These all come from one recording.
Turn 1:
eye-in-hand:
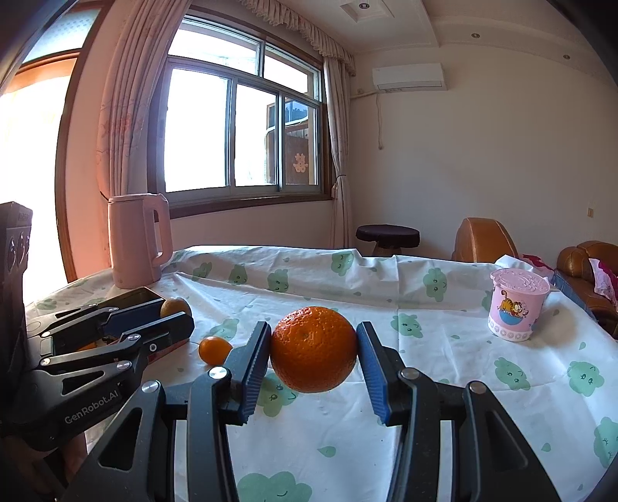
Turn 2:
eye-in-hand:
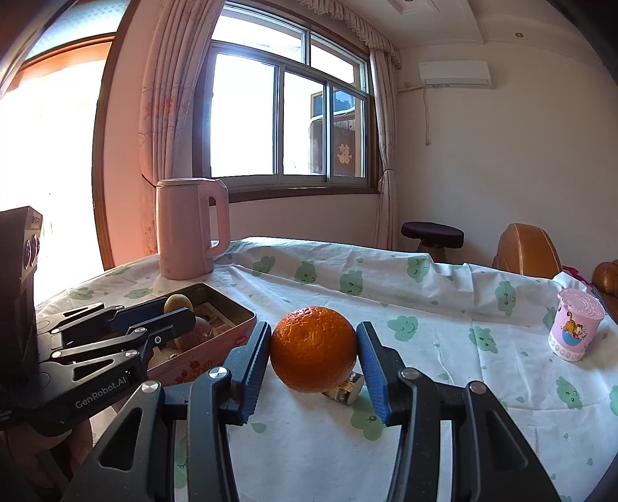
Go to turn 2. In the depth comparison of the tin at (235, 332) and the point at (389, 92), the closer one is the tin at (235, 332).
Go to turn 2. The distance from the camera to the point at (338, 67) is 1.7m.
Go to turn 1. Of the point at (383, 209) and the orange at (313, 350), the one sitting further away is the point at (383, 209).
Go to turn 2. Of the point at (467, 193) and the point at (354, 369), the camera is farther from the point at (467, 193).
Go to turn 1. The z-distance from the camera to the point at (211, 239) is 1.4m.
